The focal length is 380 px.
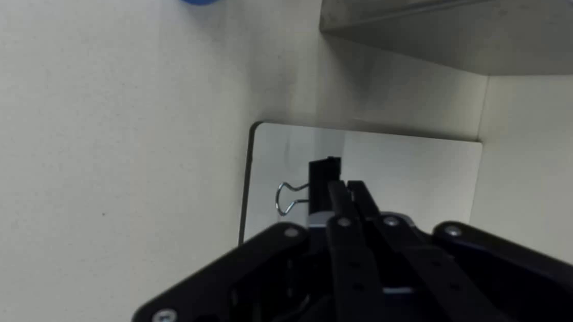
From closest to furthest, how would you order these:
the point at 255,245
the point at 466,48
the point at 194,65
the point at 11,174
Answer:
1. the point at 255,245
2. the point at 11,174
3. the point at 194,65
4. the point at 466,48

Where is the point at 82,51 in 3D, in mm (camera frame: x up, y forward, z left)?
(42, 144, 79)

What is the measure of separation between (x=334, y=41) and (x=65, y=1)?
132 millimetres

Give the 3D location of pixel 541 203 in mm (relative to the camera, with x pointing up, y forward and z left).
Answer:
(-30, 275, -183)

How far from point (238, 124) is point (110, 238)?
0.258 ft

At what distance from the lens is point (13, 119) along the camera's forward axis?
137 millimetres

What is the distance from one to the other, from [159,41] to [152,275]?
0.108 meters

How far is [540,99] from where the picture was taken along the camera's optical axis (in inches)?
10.78

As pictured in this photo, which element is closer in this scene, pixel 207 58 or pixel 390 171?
pixel 207 58

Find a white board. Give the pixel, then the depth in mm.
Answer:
(411, 171), 266 mm

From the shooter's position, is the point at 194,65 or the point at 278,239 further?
the point at 194,65

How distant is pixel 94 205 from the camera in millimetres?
158

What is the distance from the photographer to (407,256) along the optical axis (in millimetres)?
102

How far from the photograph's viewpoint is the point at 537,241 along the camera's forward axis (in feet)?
0.907

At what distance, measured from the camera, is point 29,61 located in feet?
0.445

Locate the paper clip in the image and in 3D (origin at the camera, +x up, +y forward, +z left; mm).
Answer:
(322, 183), at (-10, 170, -16)

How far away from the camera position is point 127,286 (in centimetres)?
17.3

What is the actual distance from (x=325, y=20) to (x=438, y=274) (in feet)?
0.489

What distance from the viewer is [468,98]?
29.2cm

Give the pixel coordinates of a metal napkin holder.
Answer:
(438, 26)
